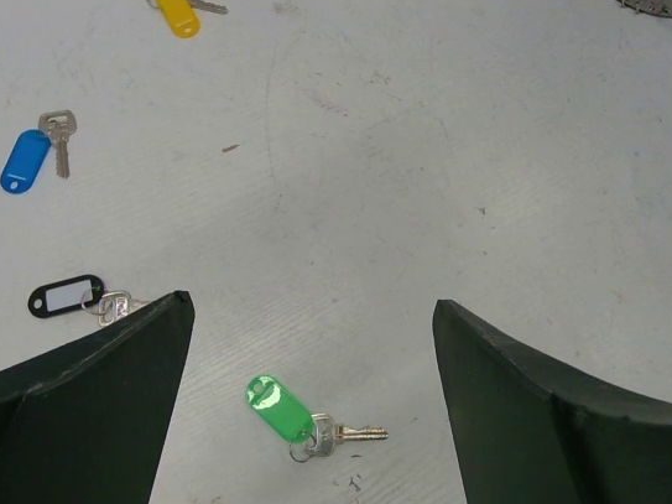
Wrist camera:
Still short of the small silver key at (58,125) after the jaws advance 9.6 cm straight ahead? yes
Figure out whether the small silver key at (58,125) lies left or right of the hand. left
